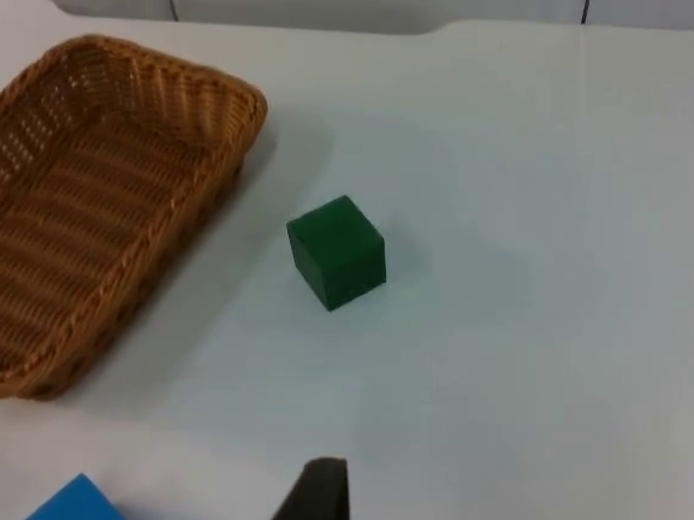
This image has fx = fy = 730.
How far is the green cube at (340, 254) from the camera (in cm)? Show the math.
Physical span ~ 6.6 cm
Edges: (316, 209), (361, 294)
Apparent span = sqrt((361 - 316)**2 + (294 - 209)**2) = 96 px
Distance from the camera = focal length * physical span / apparent span = 730 * 6.6 / 96 = 50.2 cm
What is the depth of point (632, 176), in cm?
57.6
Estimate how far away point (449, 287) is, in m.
0.522
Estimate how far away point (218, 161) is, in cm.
50.9
